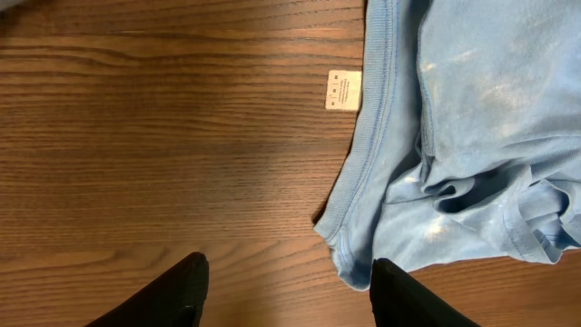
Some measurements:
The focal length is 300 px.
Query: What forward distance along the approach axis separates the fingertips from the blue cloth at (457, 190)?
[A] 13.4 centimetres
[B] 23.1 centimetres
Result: [A] 13.4 centimetres
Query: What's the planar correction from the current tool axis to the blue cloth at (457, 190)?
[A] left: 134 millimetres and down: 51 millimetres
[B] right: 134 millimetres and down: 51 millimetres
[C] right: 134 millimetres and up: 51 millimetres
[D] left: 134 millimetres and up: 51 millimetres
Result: [B] right: 134 millimetres and down: 51 millimetres
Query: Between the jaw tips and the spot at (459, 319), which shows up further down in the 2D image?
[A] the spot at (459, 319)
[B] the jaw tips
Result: [A] the spot at (459, 319)
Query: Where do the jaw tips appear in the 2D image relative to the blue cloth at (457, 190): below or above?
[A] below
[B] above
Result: [A] below
